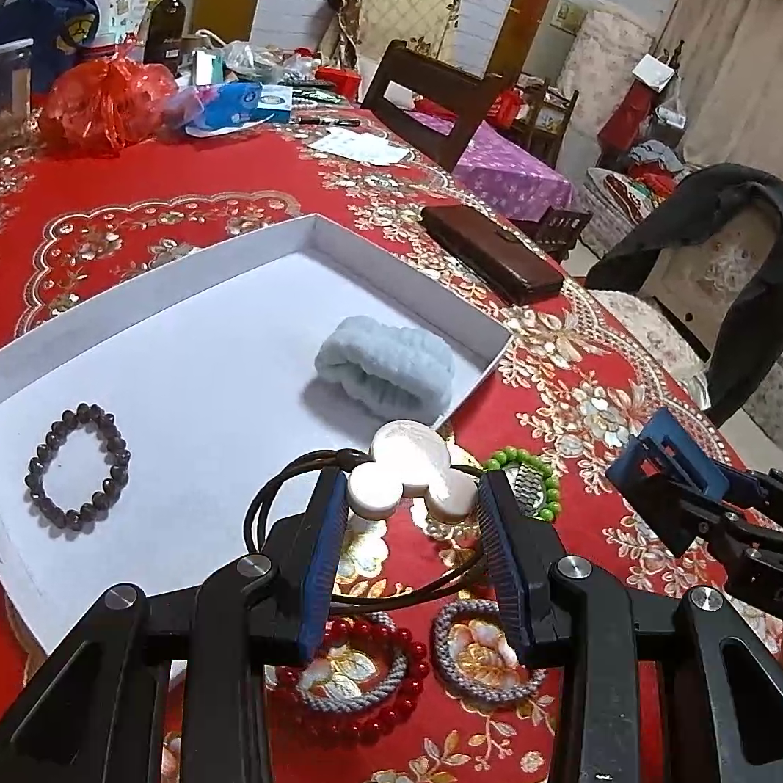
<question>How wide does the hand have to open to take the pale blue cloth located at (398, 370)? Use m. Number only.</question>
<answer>0.052</answer>
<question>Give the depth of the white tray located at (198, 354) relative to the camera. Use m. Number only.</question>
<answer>0.273</answer>
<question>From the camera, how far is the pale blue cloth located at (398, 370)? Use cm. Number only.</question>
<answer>25.5</answer>
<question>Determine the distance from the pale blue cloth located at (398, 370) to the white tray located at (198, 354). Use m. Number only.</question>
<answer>0.133</answer>
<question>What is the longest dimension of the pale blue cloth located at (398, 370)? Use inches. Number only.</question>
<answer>3.2</answer>
